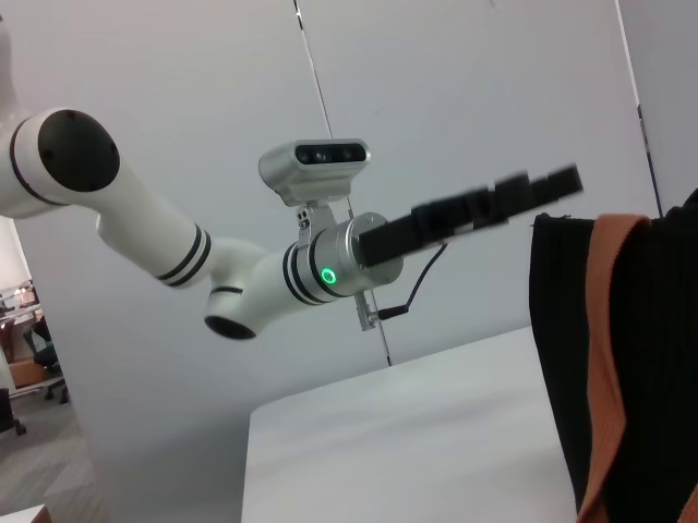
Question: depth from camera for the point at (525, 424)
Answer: 56.9 cm

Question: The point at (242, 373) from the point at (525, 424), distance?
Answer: 39.1 cm

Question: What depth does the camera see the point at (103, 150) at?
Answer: 47.0 cm

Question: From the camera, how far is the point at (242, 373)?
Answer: 83.4 cm

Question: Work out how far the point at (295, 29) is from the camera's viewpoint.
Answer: 80.1 cm

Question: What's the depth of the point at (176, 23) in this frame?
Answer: 78.5 cm

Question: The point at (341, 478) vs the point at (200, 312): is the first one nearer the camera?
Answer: yes

